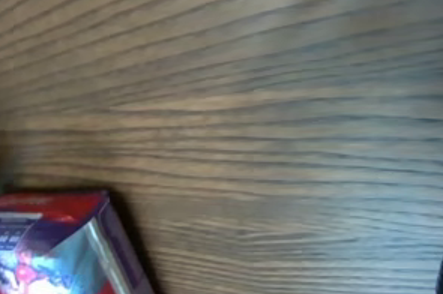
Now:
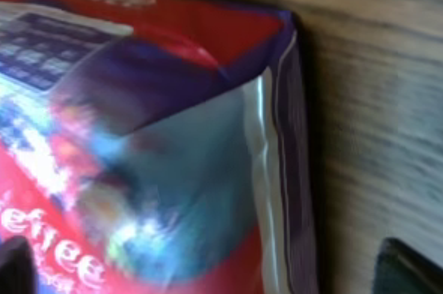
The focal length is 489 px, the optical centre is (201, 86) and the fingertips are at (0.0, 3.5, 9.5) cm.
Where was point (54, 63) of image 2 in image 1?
[13, 238]
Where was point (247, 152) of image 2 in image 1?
[92, 250]
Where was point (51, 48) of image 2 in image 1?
[10, 232]
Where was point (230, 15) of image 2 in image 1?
[80, 198]
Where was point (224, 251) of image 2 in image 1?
[94, 293]
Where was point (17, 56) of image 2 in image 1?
out of view
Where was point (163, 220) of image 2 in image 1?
[64, 285]
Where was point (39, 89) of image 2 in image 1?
[9, 250]
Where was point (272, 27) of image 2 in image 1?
[97, 200]
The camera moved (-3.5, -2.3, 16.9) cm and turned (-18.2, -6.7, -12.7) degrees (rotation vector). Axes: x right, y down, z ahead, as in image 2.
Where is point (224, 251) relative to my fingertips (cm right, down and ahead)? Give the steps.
In image 1: (94, 293)
Lens distortion: small
Corrected for the turn = (94, 293) rotated by (18.2, 6.7, 12.7) degrees = (135, 106)
Disparity in y = 106 − 251 = -145 px
Pixels from centre = 106 − 86 = 20 px
Depth = (focal length × move down − pixels from centre × move ahead) / disparity = (489 × (-2.3) − 20 × 16.9) / (-145) = (-1124.7 − 338) / (-145) = -1462.7 / (-145) = 10.1 cm
Right of the camera = (x − centre x) × depth / focal length = (224 − 201) × 10.1 / 489 = 0.5 cm
Down from the camera = (y − centre y) × depth / focal length = (251 − 86) × 10.1 / 489 = 3.4 cm
Offset = (right, down, depth) − fingertips = (0.5, 3.4, 10.1) − (0.0, 3.5, 9.5) = (0.5, -0.1, 0.6) cm
Between the fingers? maybe
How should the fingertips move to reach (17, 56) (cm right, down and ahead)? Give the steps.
In image 1: out of view, so can't triangulate
Depth by eye ≈ 11.0 cm
Right of the camera = (x − centre x) × depth / focal length = (17 − 201) × 11.0 / 489 = -4.1 cm
Down from the camera = (y − centre y) × depth / focal length = (56 − 86) × 11.0 / 489 = -0.7 cm
Offset = (right, down, depth) − fingertips = (-4.1, -0.7, 11.0) − (0.0, 3.5, 9.5) = (-4.1, -4.2, 1.5) cm
Between the fingers? no
